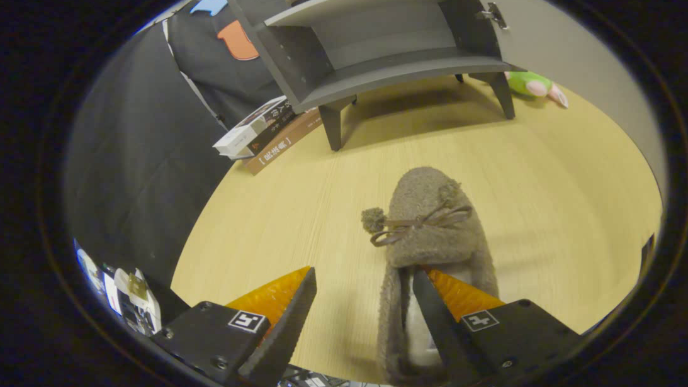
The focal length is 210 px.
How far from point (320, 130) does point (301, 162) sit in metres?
0.14

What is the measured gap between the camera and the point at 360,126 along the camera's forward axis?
0.43 meters

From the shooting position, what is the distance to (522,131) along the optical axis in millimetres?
230

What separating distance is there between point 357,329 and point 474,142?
315mm

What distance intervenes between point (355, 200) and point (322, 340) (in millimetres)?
196

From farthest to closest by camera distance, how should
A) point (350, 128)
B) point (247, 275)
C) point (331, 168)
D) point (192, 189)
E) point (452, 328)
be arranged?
point (192, 189) > point (350, 128) > point (331, 168) > point (247, 275) > point (452, 328)

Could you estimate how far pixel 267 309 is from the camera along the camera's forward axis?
8.5cm

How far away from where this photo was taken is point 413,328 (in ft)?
0.42

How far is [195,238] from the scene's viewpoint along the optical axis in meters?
0.39

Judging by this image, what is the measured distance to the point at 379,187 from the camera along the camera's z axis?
270mm

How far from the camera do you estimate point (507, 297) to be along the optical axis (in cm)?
10.4

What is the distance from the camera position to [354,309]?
160mm

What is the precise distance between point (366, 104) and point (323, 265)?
48.3cm

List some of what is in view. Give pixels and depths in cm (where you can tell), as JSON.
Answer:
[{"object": "grey shoe cabinet", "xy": [388, 43], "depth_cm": 36.9}, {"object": "green plush toy", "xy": [532, 84]}, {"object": "light wooden floor", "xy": [551, 201]}, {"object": "fuzzy brown slipper", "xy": [428, 238]}]

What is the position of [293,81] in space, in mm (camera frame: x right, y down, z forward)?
(-85, -202, 274)

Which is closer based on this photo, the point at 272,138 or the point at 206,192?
the point at 272,138

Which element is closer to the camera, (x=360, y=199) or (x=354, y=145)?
(x=360, y=199)

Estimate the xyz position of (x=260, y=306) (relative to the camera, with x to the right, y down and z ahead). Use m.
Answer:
(-0.046, 0.068, 0.088)
